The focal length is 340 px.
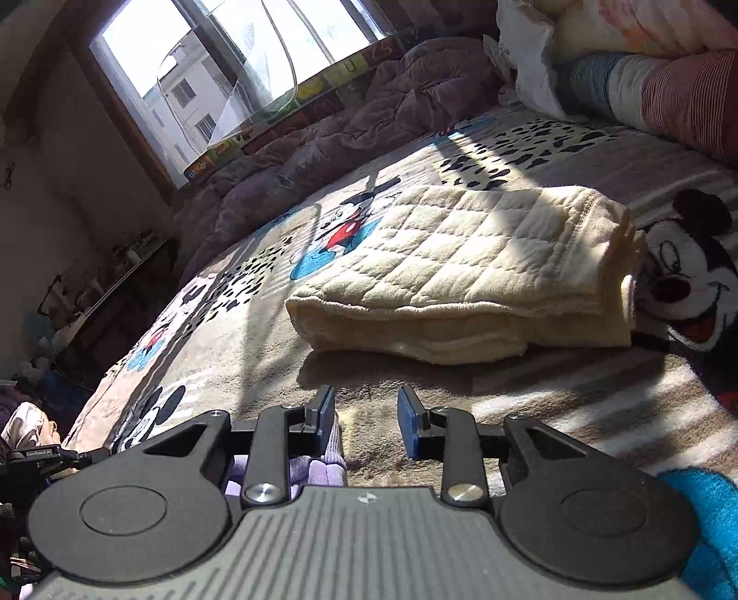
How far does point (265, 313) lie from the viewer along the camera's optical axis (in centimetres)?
45.5

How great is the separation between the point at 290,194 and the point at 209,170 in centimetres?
63.5

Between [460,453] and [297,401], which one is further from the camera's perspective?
[297,401]

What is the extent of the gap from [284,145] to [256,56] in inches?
20.04

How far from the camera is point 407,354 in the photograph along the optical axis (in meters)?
0.227

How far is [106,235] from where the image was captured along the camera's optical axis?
1.692 metres

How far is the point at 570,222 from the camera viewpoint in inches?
7.01

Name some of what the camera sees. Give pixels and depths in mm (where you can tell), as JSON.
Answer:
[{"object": "window", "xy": [240, 60]}, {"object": "purple quilt", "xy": [369, 111], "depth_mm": 1107}, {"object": "cream quilted garment", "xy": [466, 273], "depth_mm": 210}]

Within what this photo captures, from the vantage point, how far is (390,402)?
0.214 metres

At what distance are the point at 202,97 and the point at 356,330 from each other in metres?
1.693

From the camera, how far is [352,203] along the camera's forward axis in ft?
2.268

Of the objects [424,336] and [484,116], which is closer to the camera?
[424,336]

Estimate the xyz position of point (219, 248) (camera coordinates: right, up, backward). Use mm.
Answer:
(-561, 245, -1234)

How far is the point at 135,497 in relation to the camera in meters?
0.047

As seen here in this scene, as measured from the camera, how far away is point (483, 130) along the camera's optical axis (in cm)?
66.9

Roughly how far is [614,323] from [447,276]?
0.110 metres

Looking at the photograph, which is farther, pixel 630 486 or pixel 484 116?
pixel 484 116

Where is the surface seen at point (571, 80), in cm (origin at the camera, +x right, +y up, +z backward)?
(34.0, 38.1, -39.2)
